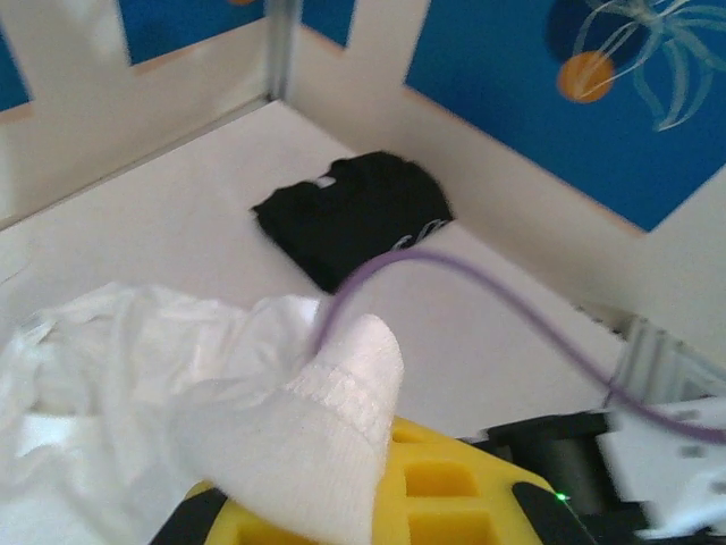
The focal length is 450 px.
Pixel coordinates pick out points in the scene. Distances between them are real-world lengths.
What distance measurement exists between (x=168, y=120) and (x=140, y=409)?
1.426 ft

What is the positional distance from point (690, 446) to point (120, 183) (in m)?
0.667

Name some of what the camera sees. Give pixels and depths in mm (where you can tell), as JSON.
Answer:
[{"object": "purple cable", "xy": [492, 279]}, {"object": "black garment", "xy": [353, 216], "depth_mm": 596}]

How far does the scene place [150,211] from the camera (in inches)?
23.46

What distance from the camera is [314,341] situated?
537mm

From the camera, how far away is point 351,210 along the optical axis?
60.3cm

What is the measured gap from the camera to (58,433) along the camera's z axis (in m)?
0.422

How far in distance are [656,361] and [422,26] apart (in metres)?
0.579

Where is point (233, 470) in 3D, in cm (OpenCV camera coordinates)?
(-1.8, 2.8, 6.2)

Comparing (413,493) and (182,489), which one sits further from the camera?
(182,489)

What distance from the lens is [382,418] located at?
0.075 meters

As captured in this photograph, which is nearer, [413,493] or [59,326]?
[413,493]

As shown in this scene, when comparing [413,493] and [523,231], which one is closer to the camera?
[413,493]

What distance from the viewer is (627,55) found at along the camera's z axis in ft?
1.637

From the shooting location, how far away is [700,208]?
54.7cm

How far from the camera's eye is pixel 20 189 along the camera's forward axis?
538mm

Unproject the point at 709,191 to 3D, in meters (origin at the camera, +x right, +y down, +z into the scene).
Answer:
(0.415, -0.097, 0.530)

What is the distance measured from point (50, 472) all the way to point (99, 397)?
74mm
